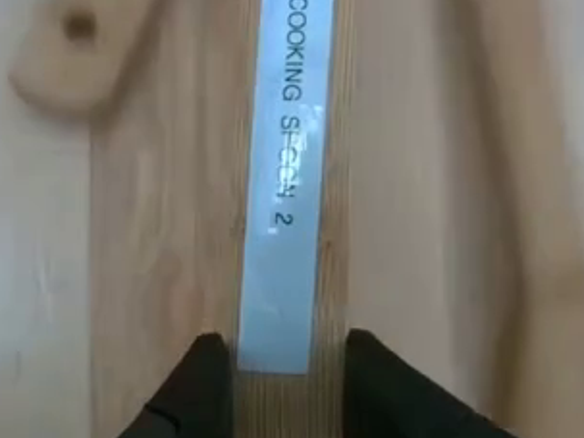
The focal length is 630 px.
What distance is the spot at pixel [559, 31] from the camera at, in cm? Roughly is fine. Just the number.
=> 18
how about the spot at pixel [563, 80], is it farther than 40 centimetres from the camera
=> No
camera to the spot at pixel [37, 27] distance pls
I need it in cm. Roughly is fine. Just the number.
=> 15
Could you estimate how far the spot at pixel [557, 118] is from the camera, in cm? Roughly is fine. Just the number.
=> 18
